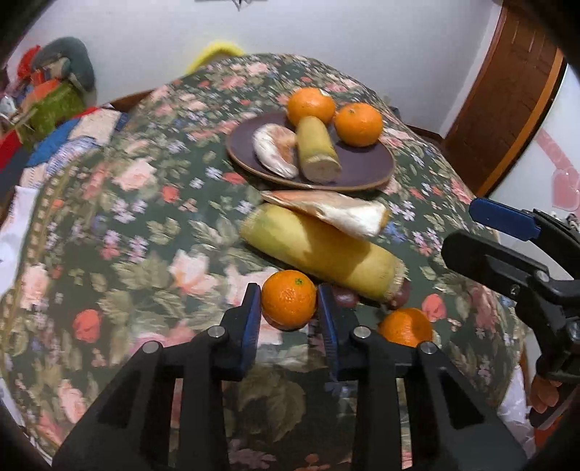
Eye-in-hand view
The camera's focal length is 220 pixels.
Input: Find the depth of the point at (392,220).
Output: Around 20 centimetres.
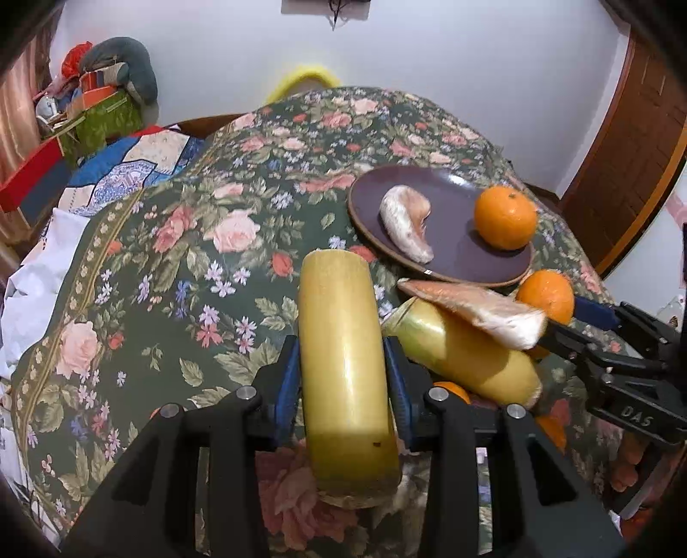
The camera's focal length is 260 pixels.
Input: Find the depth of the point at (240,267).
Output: Around 17 centimetres.
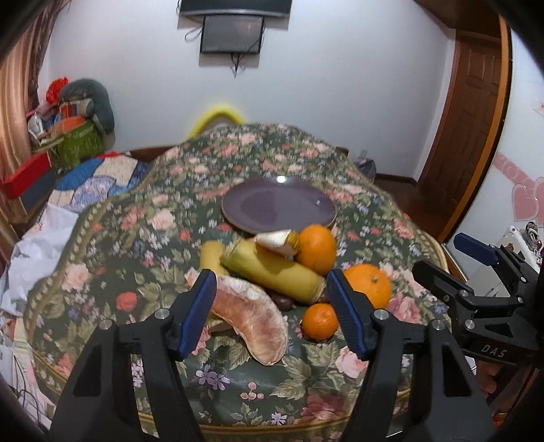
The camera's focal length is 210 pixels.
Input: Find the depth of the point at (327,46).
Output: Around 110 centimetres.
